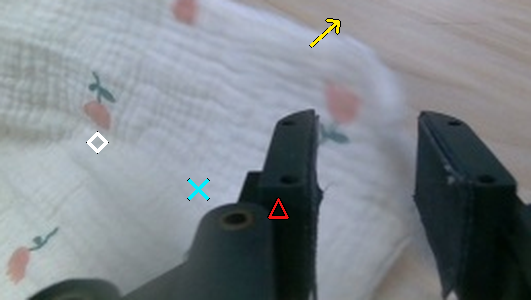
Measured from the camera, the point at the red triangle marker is 7.5cm away.
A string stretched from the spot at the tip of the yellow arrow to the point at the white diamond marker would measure 13.9cm.
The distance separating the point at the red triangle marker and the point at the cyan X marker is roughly 13.0cm.
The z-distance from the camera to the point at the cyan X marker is 20.1cm.
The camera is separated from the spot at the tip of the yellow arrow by 23.8cm.
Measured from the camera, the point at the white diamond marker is 23.5cm away.
